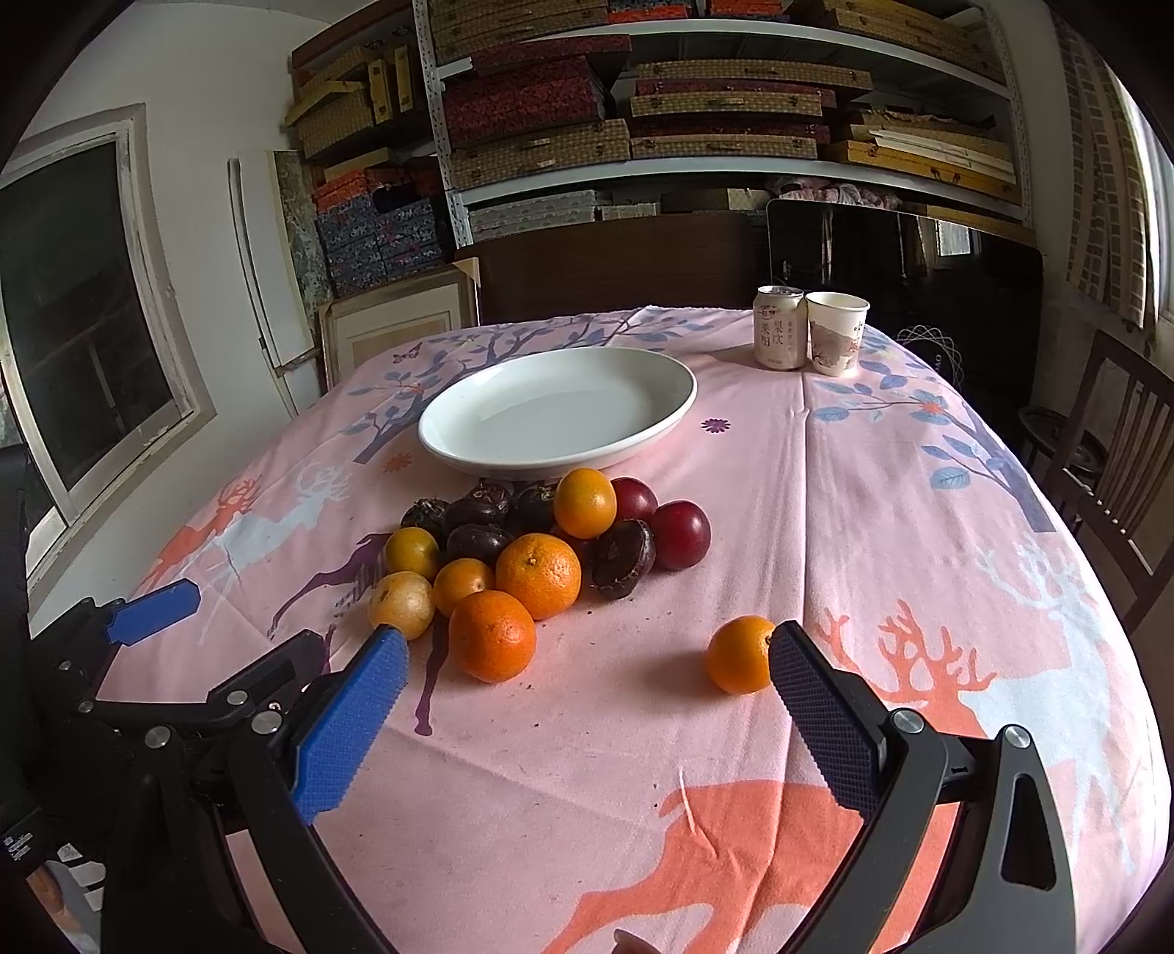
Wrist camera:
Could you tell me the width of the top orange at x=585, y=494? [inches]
About 1.4 inches
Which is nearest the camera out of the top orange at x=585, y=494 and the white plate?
The top orange
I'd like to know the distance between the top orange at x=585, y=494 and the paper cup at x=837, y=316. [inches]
About 13.8 inches
